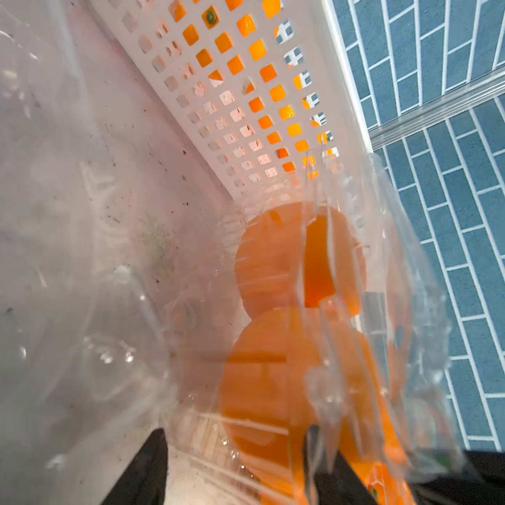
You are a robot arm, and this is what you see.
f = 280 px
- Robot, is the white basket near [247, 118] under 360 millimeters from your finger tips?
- yes
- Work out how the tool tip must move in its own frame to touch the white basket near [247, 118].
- 7 millimeters right, 87 millimeters up, 143 millimeters forward
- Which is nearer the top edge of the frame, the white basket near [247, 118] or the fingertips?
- the white basket near [247, 118]
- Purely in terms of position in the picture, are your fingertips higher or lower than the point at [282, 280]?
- lower
